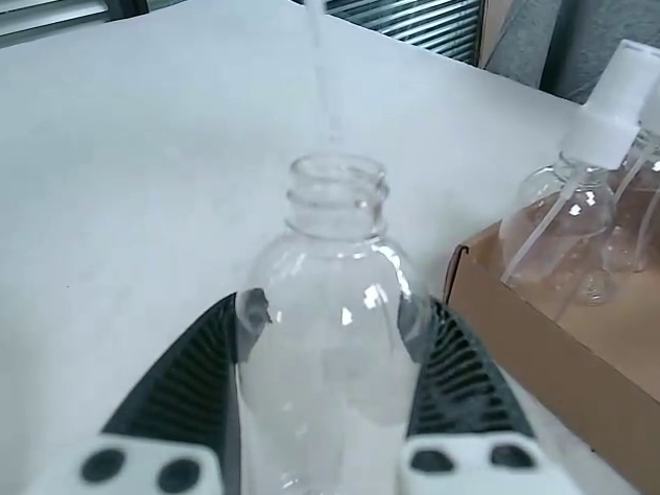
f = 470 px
spatial distance the surface at (393, 158) to the box @ (538, 332): 25.0 cm
depth of the surface at (393, 158): 42.5 cm
the box @ (538, 332) distance from viewpoint: 20.8 cm
the surface at (244, 147) / the surface at (443, 215) distance: 19.7 cm
